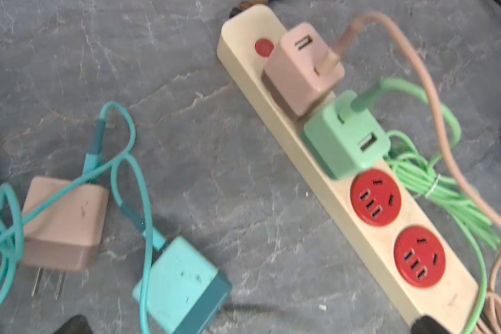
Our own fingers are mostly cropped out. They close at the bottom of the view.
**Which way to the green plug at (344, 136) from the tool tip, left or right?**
Easy: right.

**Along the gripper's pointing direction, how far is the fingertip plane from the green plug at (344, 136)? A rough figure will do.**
The green plug at (344, 136) is 11 centimetres ahead.

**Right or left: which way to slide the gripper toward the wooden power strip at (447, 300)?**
That's right.

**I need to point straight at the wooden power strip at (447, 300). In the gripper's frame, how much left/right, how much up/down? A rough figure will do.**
Move the gripper 13 centimetres to the right and 11 centimetres down.

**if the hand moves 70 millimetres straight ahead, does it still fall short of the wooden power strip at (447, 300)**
Yep

